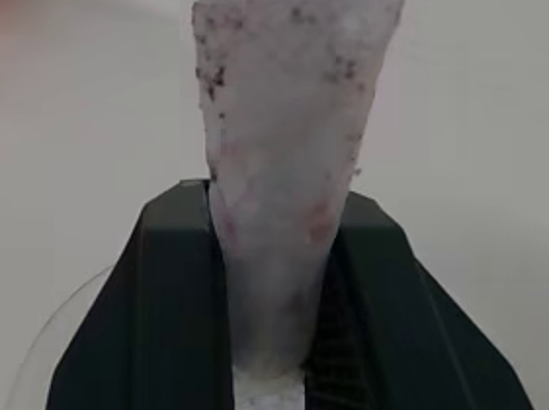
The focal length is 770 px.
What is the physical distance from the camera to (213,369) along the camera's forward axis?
0.213 ft

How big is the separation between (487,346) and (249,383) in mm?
26

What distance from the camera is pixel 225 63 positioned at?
60 millimetres

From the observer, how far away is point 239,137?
0.210ft

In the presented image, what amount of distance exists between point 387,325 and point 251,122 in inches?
0.89

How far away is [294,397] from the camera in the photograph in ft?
0.29

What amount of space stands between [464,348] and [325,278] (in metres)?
0.01

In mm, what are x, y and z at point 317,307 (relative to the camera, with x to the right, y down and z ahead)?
(4, 10, 80)

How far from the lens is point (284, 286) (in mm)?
75

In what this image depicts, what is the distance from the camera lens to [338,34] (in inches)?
2.28

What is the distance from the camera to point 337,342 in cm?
7.6

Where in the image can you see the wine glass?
[288, 110]

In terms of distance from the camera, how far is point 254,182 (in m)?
0.07

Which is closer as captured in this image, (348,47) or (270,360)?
(348,47)

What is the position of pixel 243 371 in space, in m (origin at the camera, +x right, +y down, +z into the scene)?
(-0.003, 0.018, 0.083)
